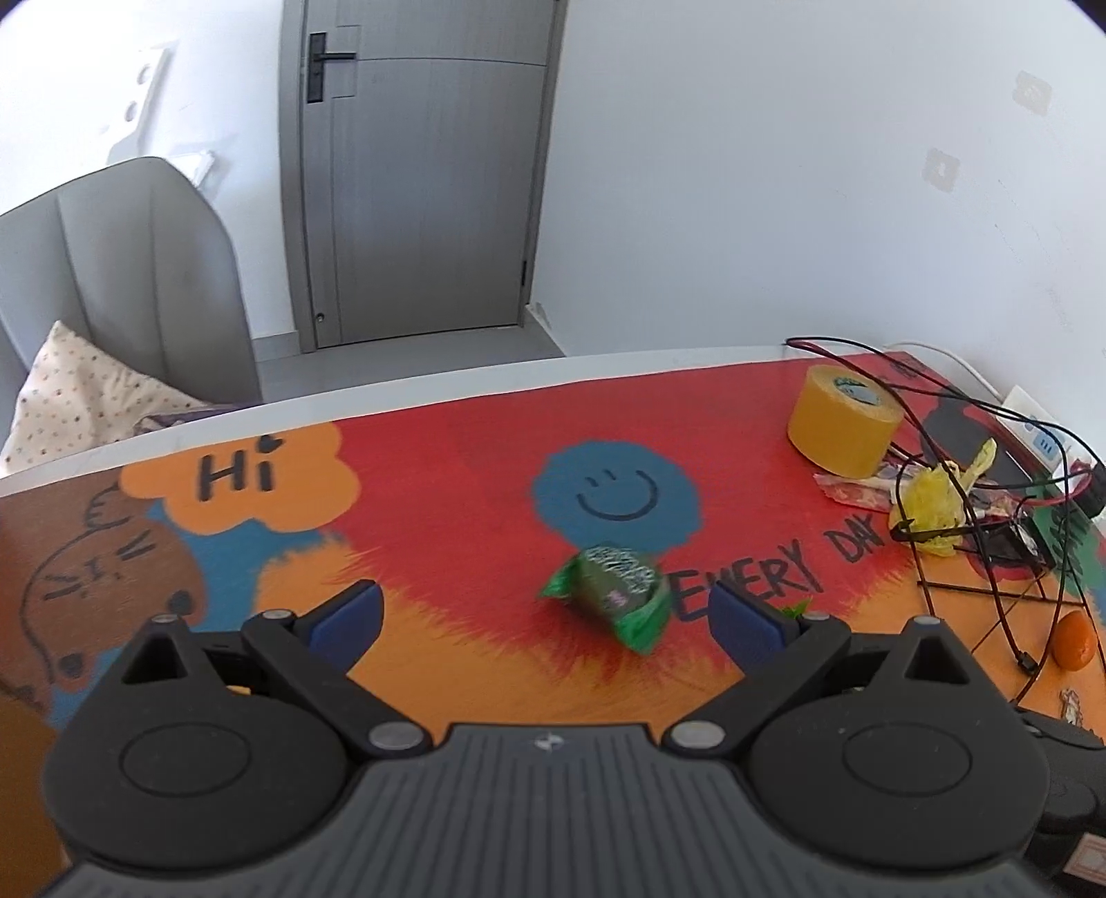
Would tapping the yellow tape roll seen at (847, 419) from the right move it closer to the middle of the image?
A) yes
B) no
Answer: A)
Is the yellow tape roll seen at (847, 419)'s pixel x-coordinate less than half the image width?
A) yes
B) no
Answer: B)
